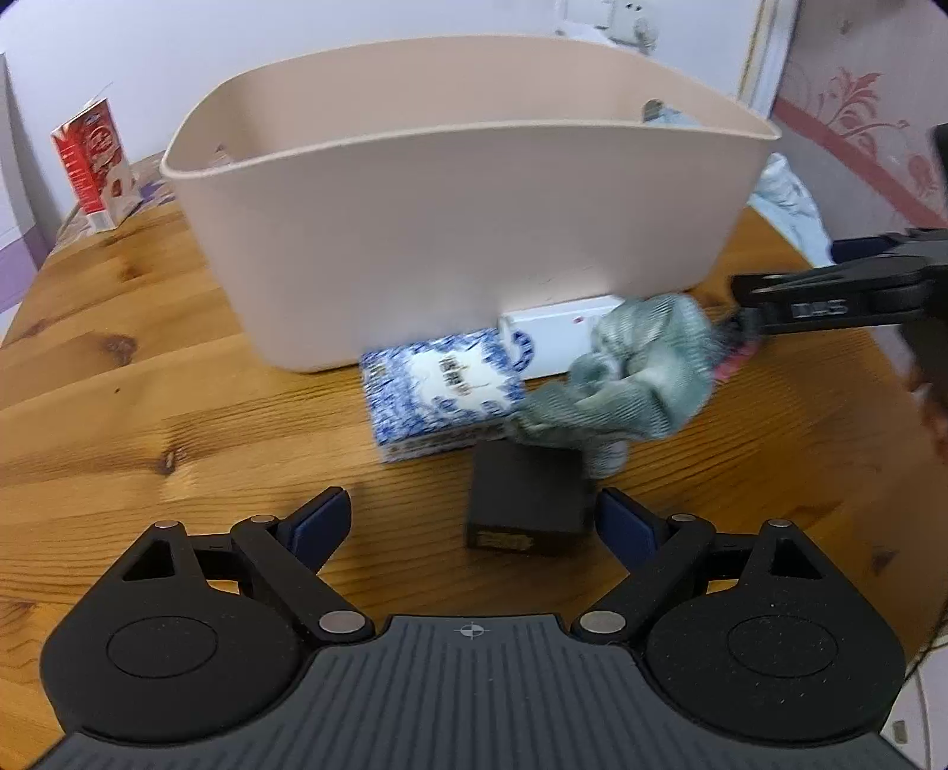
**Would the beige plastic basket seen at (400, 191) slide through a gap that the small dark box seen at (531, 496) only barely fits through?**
No.

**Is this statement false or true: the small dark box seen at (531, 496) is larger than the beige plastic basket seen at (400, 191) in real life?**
False.

